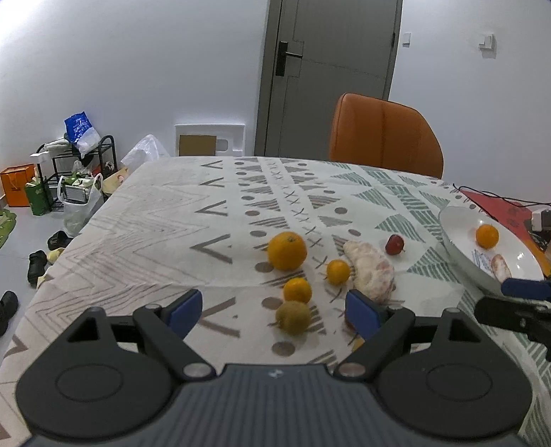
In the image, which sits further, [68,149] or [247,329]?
[68,149]

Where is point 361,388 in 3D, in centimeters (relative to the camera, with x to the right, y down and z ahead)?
(2.0, 3.8, 5.0)

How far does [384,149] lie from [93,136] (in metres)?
1.69

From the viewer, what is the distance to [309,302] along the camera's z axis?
0.23 m

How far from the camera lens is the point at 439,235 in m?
0.35

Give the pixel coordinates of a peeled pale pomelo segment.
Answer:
[370,270]

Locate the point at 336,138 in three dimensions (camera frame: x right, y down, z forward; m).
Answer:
(0.171, -0.240, 0.701)

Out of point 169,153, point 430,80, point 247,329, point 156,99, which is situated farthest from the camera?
point 169,153

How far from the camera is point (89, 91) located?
1.28m

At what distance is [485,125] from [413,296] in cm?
109.4

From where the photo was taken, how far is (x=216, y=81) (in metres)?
1.44

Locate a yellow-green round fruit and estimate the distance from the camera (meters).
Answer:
(293, 317), 0.189 meters

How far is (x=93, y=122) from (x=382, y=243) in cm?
191.8

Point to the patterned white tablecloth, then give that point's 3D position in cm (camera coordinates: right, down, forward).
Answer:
(165, 220), at (-13.5, -0.4, 30.5)

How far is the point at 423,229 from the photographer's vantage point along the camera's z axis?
35.7 centimetres

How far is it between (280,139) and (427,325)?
171.5cm

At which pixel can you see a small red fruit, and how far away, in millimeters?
(394, 244), 291 millimeters

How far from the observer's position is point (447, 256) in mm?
301

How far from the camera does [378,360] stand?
62 mm

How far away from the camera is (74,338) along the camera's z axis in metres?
0.07

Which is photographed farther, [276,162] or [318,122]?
[318,122]
